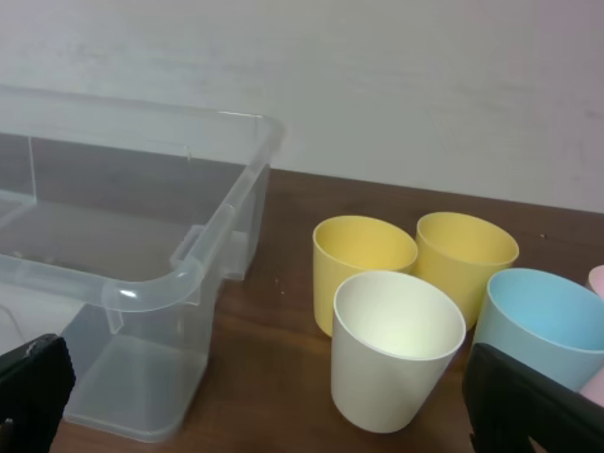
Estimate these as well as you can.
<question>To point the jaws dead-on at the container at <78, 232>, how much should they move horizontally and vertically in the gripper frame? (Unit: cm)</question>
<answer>19.6 cm to the left, 11.7 cm down</answer>
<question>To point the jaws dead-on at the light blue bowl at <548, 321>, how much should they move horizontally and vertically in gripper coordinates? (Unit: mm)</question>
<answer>194 mm to the right, 104 mm down</answer>
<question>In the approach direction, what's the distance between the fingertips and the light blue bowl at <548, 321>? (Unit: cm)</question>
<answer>15.4 cm</answer>
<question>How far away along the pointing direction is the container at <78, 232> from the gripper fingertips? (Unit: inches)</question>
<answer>12.5 in</answer>
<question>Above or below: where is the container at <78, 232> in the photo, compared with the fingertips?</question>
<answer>above</answer>
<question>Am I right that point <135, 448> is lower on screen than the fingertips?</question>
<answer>yes</answer>
